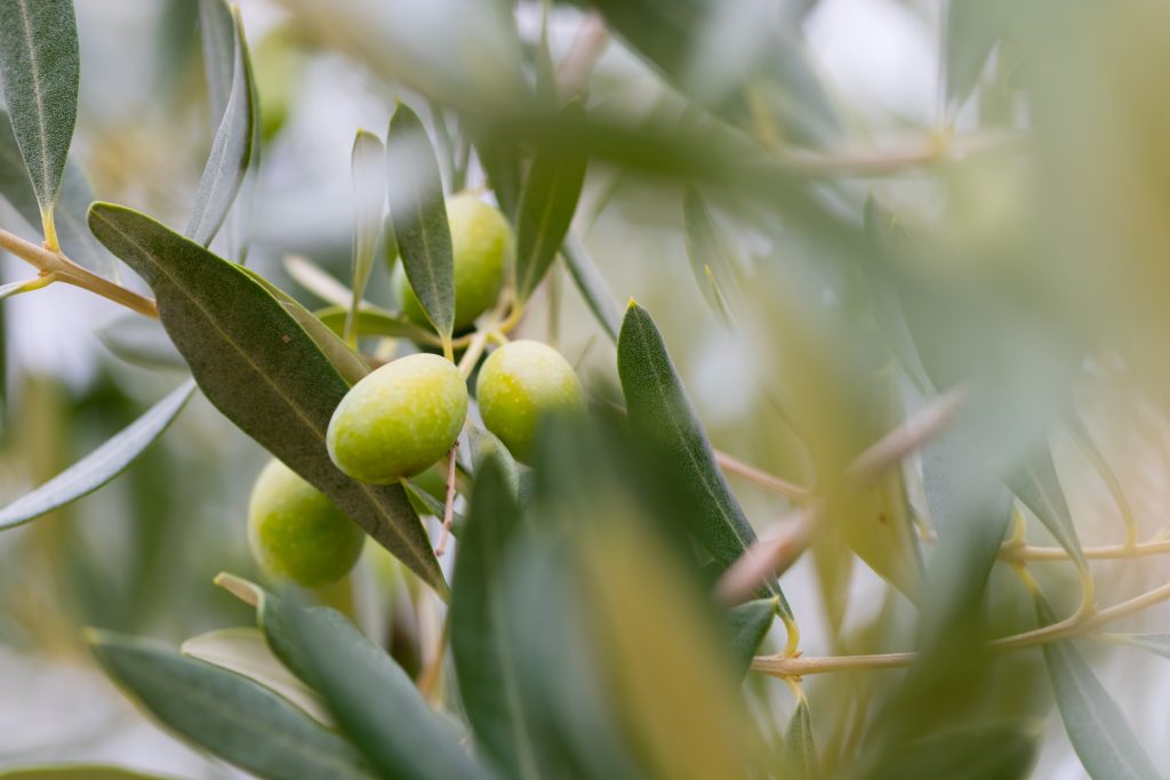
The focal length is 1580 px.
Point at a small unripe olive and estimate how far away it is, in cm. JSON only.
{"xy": [398, 419], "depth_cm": 18.6}
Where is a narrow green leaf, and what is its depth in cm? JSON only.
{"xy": [258, 369], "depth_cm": 19.6}
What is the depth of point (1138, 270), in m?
0.15
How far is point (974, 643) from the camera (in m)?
0.14
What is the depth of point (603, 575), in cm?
14.6
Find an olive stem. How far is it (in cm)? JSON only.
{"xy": [448, 501], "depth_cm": 19.3}
